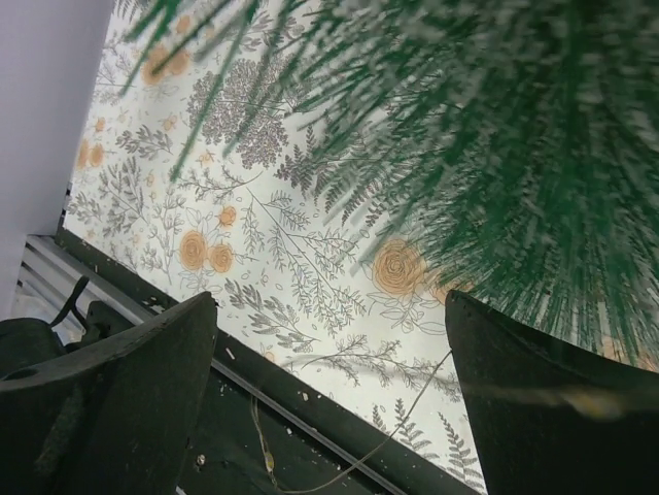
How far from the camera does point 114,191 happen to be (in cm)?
47.6

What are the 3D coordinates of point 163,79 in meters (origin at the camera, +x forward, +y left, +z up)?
(0.437, 0.186, 0.188)

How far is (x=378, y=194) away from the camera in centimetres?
29.7

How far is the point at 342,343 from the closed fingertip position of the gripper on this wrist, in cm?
16.5

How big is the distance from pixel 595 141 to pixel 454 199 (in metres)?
0.084

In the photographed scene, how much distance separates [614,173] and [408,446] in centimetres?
21.2

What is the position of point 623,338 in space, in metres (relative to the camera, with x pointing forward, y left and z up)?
(0.215, -0.157, -0.047)

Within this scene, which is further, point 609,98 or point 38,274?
point 38,274

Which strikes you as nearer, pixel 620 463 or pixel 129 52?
pixel 620 463

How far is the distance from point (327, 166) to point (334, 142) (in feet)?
0.063

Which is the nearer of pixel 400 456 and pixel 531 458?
pixel 531 458

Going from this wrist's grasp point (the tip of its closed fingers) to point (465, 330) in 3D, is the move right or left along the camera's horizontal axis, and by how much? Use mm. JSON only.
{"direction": "right", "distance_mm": 43}

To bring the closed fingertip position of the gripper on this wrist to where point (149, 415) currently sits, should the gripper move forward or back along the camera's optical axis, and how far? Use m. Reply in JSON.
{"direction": "back", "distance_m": 0.053}

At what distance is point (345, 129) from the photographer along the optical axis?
31.4 cm

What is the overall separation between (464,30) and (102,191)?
438 millimetres

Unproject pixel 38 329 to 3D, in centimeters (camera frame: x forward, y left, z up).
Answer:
(34.3, 25.4, -6.7)

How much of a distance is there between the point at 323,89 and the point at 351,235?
12.3cm

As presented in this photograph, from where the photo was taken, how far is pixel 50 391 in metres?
0.064

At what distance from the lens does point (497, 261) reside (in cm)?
25.1

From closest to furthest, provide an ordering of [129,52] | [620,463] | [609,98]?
[620,463] < [609,98] < [129,52]

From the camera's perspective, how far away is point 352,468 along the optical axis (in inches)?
11.78

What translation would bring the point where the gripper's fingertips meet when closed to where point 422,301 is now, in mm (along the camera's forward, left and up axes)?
(127, -63, -15)

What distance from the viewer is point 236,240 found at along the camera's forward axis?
0.368 meters

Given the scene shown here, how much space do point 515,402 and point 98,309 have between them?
1.613 feet

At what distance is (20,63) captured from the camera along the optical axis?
0.512 m

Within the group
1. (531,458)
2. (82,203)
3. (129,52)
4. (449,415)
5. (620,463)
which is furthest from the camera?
(82,203)

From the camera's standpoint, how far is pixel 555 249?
0.234 m
